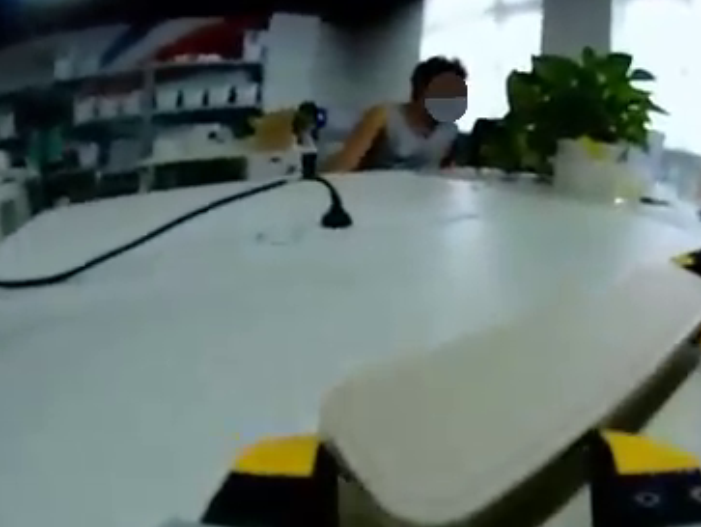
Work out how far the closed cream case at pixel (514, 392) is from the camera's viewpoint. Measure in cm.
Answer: approx. 10.8 cm
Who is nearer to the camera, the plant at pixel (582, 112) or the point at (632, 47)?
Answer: the plant at pixel (582, 112)
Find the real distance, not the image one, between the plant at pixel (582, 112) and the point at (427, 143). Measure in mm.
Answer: approx. 846 mm
